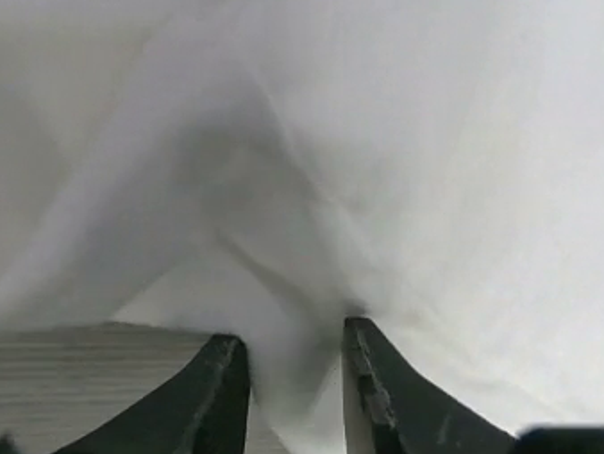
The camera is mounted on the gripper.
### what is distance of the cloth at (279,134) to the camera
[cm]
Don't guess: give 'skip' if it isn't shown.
12.8 cm.

